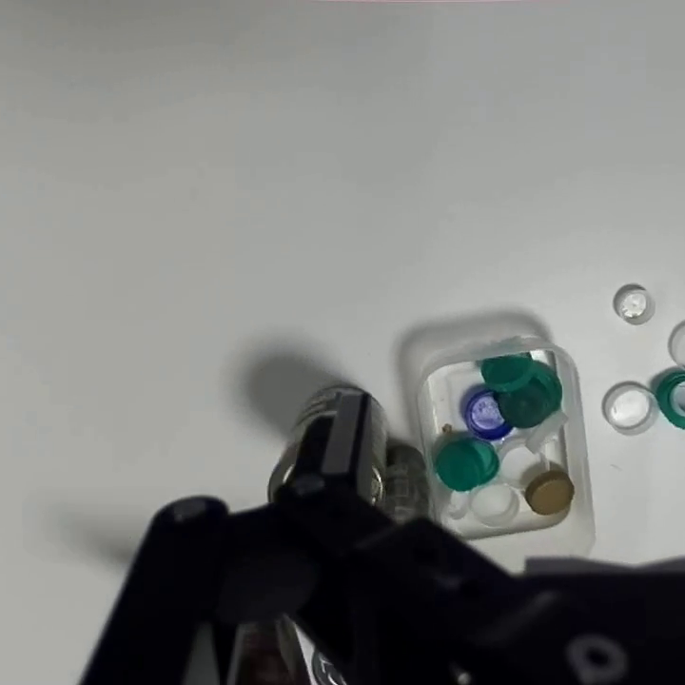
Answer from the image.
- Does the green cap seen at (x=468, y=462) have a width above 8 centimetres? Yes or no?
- No
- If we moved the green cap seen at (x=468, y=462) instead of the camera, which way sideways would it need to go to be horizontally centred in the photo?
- Left
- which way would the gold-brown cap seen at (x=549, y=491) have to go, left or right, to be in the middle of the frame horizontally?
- Left
